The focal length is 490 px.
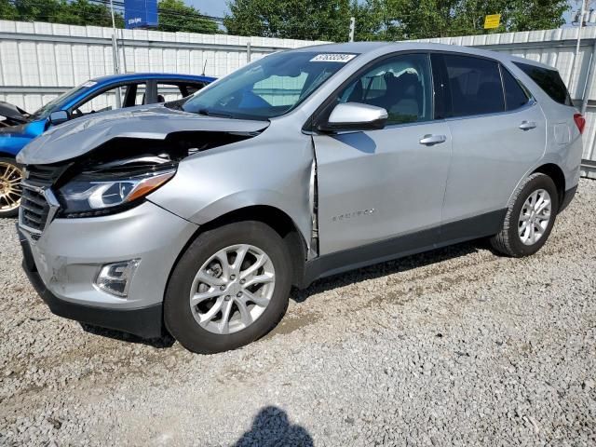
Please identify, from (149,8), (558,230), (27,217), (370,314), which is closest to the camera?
(27,217)

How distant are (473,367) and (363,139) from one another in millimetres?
1547

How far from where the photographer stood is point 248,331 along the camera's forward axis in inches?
117

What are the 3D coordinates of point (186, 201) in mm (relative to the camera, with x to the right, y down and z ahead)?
(-570, -112, 2512)

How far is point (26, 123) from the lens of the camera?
5754 millimetres

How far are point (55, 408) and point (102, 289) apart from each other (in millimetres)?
640

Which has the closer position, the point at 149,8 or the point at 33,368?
the point at 33,368

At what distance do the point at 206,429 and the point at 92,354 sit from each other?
3.30 feet

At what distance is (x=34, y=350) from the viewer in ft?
9.74

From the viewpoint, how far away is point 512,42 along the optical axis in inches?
373

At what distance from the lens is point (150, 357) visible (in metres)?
2.93

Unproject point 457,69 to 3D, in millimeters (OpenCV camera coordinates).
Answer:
(1244, -1201, 3822)

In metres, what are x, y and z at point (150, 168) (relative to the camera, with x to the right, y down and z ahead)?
(-0.76, -0.29, 2.53)

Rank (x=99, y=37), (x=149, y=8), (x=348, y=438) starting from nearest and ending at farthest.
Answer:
(x=348, y=438)
(x=99, y=37)
(x=149, y=8)

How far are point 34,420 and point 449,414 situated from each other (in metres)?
2.05

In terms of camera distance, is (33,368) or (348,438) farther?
(33,368)

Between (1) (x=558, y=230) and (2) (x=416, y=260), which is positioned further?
(1) (x=558, y=230)

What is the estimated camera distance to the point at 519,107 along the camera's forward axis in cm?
420

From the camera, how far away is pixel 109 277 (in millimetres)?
2479

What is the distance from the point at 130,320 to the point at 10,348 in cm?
99

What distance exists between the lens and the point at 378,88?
343 cm

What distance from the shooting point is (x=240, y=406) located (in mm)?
2512

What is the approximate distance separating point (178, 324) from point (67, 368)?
0.72 meters
